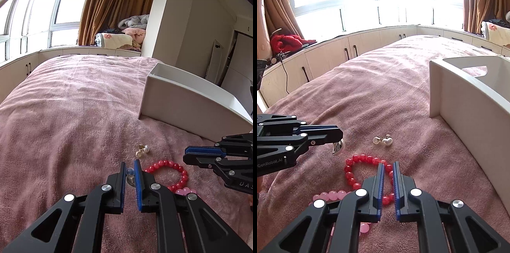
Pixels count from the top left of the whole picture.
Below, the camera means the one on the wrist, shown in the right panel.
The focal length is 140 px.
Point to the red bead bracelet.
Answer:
[354, 172]

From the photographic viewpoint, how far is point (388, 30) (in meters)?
1.07

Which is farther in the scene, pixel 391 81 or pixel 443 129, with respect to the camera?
pixel 391 81

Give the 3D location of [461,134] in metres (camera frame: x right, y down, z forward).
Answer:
(0.108, 0.011, 0.167)

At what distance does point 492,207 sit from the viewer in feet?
0.32

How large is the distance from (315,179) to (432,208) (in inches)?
6.11

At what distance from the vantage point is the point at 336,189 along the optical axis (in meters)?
0.15

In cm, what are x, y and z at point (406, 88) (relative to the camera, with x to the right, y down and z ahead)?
(4.6, -7.7, 26.5)

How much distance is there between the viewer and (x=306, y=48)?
671mm

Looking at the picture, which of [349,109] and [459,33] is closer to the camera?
[349,109]

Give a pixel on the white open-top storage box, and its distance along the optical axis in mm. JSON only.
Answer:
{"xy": [488, 121], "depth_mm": 101}

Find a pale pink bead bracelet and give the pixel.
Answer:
(332,195)

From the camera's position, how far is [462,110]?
14.4 cm

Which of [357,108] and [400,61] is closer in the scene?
[357,108]

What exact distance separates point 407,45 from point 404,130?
471mm

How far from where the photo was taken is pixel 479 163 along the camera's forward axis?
0.14 meters

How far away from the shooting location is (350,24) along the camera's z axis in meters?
1.35

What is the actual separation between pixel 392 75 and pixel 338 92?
0.433ft

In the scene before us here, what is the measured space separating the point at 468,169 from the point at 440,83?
119 mm

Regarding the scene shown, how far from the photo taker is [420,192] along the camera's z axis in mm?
76
